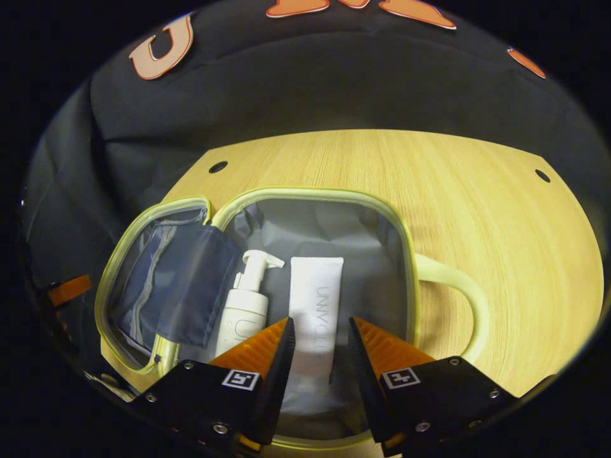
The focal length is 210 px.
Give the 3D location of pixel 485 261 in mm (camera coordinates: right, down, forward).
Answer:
(237, 47, 188)

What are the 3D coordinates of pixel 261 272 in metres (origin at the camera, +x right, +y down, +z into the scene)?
(-0.048, 0.053, 0.214)

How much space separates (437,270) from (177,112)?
0.661 m

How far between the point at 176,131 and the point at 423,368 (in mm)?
707

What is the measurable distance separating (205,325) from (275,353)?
12.3cm

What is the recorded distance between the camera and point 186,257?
0.194m

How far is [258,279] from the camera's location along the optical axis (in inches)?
8.12

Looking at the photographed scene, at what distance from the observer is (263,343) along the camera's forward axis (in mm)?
107

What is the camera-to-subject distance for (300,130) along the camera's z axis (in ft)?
1.490

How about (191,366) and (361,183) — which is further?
(361,183)

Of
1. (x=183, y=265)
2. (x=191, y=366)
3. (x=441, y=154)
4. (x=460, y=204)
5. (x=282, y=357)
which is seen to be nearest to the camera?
(x=191, y=366)

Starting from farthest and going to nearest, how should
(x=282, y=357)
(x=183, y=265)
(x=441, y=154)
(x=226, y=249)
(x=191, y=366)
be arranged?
1. (x=441, y=154)
2. (x=226, y=249)
3. (x=183, y=265)
4. (x=282, y=357)
5. (x=191, y=366)

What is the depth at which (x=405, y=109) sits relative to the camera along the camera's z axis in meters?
0.337

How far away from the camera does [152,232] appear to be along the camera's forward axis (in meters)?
0.274

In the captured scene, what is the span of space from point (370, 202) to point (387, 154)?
0.759 feet

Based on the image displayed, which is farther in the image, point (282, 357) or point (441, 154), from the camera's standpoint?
point (441, 154)

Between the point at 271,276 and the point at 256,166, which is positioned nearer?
the point at 271,276

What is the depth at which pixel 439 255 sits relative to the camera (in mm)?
214

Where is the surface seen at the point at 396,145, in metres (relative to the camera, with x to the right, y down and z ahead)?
(0.189, -0.201, 0.368)

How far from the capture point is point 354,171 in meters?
0.340

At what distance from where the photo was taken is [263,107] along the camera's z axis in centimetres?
38.8

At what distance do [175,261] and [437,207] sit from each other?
37.5cm

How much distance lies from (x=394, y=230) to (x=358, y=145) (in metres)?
0.296
